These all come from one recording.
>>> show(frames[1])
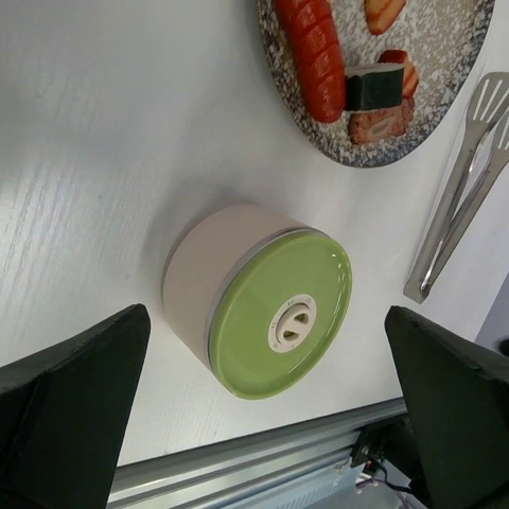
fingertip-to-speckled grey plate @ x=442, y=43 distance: 33.3 cm.
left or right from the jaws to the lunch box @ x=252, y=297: Left.
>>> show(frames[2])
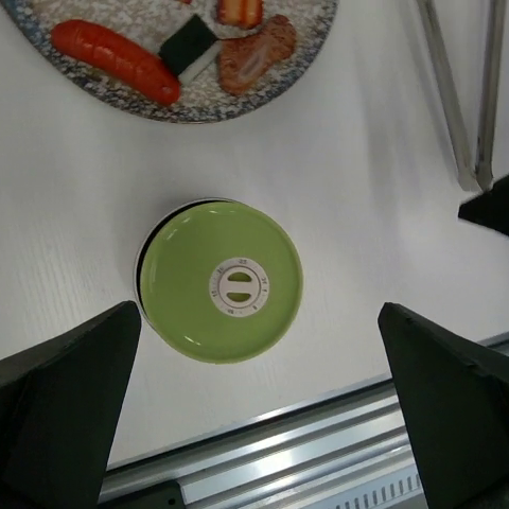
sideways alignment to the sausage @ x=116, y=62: Left 10.8 cm.
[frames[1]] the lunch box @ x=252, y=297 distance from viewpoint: 23.2 cm.
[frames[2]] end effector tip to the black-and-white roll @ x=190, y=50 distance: 22.5 cm.
